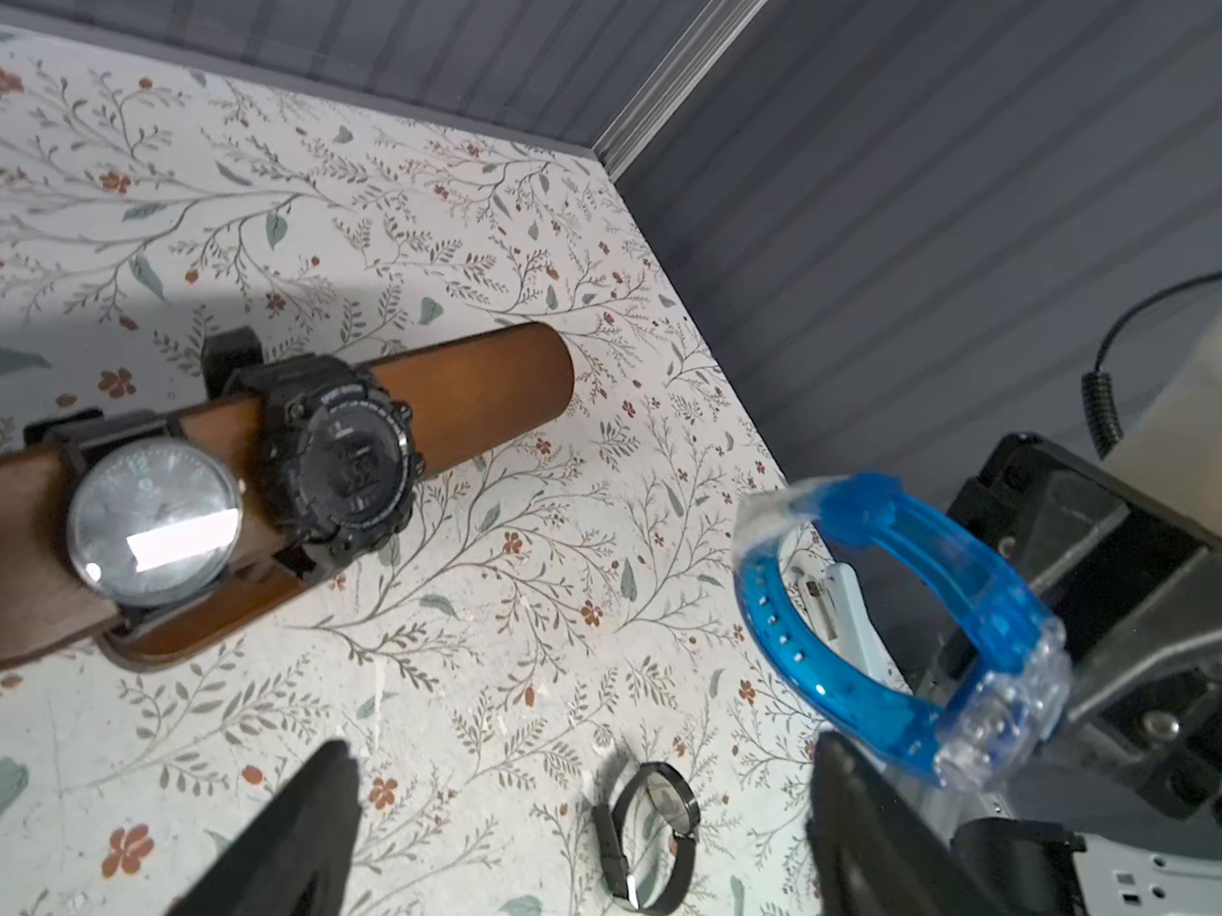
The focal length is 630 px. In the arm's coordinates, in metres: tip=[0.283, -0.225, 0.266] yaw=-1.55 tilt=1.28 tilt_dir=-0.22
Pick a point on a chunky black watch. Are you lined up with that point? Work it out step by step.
Chunky black watch: pixel (340, 466)
Spot straight below the gripper: (177, 915)
Error right in the picture ≈ -0.026 m, after correcting for the viewing angle (in raw pixels, the point is right of the landing spot)
Error up in the picture ≈ 0.090 m
Picture right, in the arm's axes = (cos(yaw), sin(yaw)) = (cos(-1.55), sin(-1.55)) = (0.021, -1.000)
Picture up, in the arm's axes = (-sin(yaw), cos(yaw)) = (1.000, 0.021)
Move = error right × picture right + error up × picture up = -0.026 × (0.021, -1.000) + 0.090 × (1.000, 0.021) = (0.089, 0.028) m
New position = tip + move = (0.283, -0.225) + (0.089, 0.028) = (0.372, -0.197) m
Distance to move = √(0.089² + 0.028²) = 0.093 m
Lined up (within 0.02 m)? 0.093 ≥ 0.02, so no
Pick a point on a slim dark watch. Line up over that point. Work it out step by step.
Slim dark watch: pixel (669, 793)
Spot straight below the gripper: (177, 915)
Error right in the picture ≈ 0.245 m
Error up in the picture ≈ 0.066 m
Picture right, in the arm's axes = (cos(yaw), sin(yaw)) = (cos(-1.55), sin(-1.55)) = (0.021, -1.000)
Picture up, in the arm's axes = (-sin(yaw), cos(yaw)) = (1.000, 0.021)
Move = error right × picture right + error up × picture up = 0.245 × (0.021, -1.000) + 0.066 × (1.000, 0.021) = (0.071, -0.244) m
New position = tip + move = (0.283, -0.225) + (0.071, -0.244) = (0.354, -0.469) m
Distance to move = √(0.071² + (-0.244)²) = 0.254 m
Already lined up (within 0.02 m)? 0.254 ≥ 0.02, so no
